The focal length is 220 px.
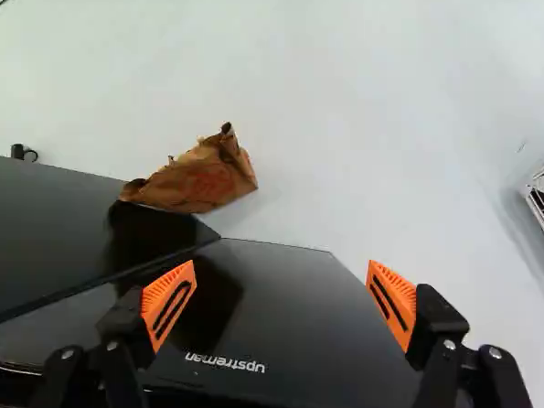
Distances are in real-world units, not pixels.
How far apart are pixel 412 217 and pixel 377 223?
0.151 metres

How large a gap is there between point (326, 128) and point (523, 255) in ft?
3.265

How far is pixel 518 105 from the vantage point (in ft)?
2.912

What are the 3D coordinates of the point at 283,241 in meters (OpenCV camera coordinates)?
(0.053, 0.162, 0.939)

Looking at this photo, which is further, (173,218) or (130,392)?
(173,218)

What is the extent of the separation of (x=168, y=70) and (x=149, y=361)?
118.6cm

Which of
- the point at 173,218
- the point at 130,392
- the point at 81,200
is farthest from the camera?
the point at 173,218

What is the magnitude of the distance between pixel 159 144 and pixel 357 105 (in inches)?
34.34

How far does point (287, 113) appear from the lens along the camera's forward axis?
0.964 meters

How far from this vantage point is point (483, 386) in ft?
0.288

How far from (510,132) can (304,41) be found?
37.63 inches

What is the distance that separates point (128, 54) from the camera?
103.2 cm

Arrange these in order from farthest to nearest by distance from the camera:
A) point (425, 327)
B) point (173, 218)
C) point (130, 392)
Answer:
1. point (173, 218)
2. point (425, 327)
3. point (130, 392)

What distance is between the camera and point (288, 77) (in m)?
0.972

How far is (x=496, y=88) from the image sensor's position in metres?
0.898

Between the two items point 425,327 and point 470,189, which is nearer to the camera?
point 425,327

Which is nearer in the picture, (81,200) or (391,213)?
(81,200)

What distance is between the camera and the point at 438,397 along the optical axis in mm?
76

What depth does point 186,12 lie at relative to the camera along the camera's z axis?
1.021m

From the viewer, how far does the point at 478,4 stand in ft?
3.013

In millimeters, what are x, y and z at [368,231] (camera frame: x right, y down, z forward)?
(408, 120, 910)

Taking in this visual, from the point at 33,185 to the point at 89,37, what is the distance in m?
1.018

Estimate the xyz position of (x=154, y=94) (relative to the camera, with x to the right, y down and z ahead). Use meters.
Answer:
(-0.517, -0.482, 1.012)
